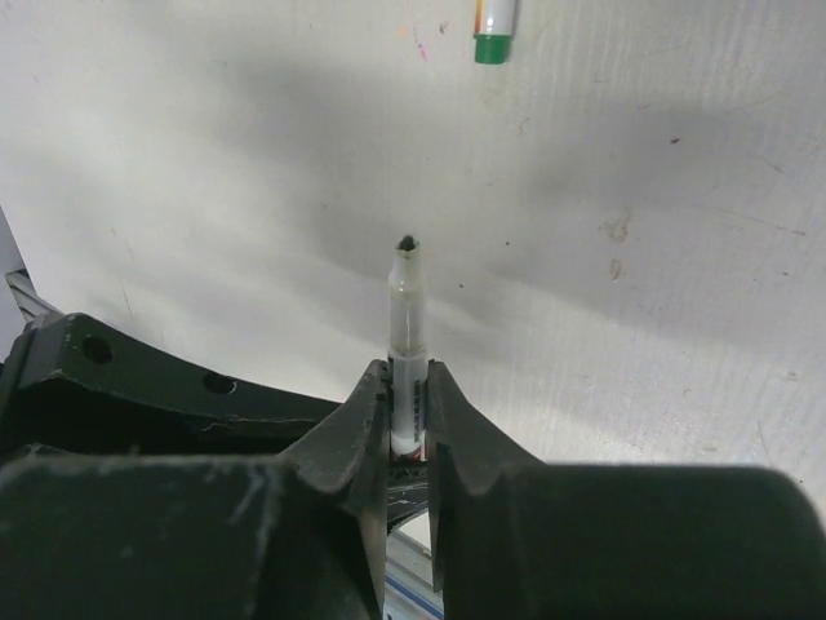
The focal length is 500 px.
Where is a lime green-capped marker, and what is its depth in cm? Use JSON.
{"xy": [494, 18], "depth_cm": 13.6}
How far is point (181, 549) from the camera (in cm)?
3.1
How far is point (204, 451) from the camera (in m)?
0.141
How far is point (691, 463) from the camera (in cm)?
16.5
